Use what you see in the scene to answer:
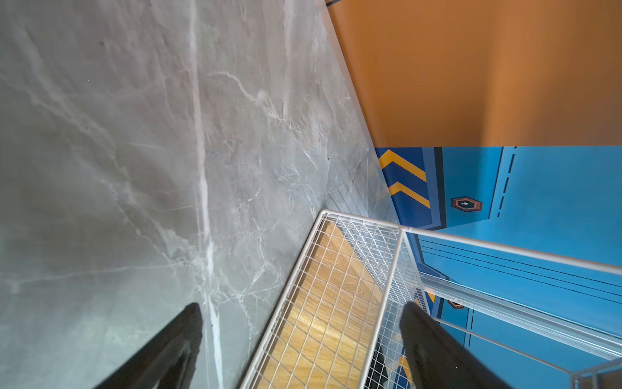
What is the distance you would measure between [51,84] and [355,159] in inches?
9.95

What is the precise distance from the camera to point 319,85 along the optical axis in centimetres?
20.4

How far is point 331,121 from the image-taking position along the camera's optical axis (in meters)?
0.225

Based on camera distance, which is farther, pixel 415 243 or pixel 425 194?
pixel 415 243

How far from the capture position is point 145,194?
10.9cm

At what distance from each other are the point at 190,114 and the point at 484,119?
0.999 feet

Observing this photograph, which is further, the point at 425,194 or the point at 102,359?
the point at 425,194

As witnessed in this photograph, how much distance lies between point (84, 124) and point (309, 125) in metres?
0.149

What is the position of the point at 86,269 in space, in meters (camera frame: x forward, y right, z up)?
(0.095, -0.094, -0.032)

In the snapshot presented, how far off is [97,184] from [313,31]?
186mm

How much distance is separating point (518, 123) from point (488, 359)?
2.177ft

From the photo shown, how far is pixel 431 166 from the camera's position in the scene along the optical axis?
0.345m

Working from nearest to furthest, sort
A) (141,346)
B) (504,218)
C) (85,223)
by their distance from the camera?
1. (85,223)
2. (141,346)
3. (504,218)

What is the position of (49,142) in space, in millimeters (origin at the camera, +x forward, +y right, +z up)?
(83, -97, 17)

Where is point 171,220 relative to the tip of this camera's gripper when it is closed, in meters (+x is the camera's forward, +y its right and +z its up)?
(0.025, -0.071, 0.036)

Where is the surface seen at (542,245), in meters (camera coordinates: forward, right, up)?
(0.377, 0.413, -0.089)

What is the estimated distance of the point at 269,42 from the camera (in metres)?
0.156

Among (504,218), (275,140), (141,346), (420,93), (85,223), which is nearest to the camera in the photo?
(85,223)

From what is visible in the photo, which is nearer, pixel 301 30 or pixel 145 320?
pixel 145 320

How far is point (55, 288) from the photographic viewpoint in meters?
0.088

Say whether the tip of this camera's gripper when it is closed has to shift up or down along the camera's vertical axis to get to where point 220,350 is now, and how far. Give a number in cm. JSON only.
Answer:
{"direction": "down", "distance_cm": 5.1}

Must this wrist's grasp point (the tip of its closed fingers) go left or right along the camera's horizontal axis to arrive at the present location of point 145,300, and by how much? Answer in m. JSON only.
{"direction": "left", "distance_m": 0.081}

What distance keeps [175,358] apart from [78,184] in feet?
0.250

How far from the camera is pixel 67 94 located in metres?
0.085

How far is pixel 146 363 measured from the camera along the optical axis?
63 mm

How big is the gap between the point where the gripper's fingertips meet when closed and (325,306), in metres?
0.151

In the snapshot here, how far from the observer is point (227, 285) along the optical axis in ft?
0.491
